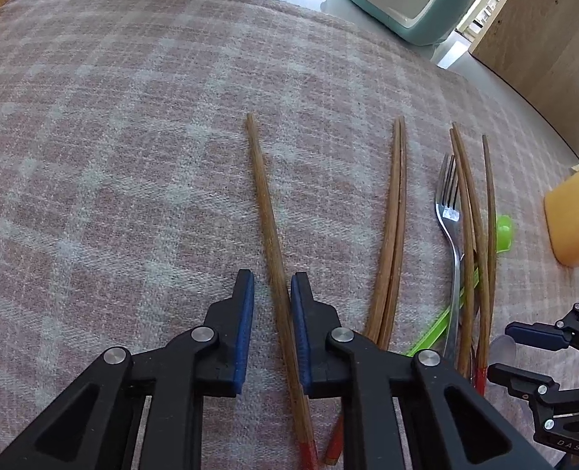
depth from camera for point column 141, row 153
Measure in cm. 12.9 centimeters
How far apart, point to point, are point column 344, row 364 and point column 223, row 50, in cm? 19.8 centimeters
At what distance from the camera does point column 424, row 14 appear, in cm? 18.7 centimeters
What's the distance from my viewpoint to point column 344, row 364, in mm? 73 millimeters
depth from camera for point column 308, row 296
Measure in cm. 10.3 centimeters
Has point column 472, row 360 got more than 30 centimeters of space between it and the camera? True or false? False
